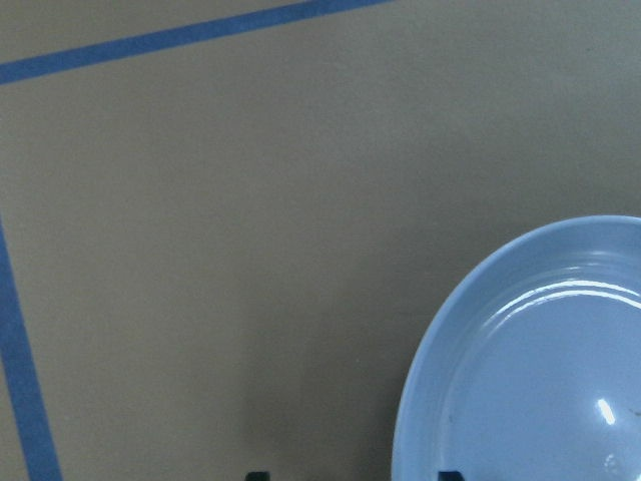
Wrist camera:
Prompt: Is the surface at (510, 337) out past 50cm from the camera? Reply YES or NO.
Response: NO

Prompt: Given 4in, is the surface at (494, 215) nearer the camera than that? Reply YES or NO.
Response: NO

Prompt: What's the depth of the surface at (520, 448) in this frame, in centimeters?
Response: approx. 18.4cm

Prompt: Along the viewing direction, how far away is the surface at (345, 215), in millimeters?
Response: approx. 203mm

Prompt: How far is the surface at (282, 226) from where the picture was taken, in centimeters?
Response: approx. 19.8cm

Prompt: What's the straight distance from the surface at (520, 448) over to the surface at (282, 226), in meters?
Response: approx. 0.131m

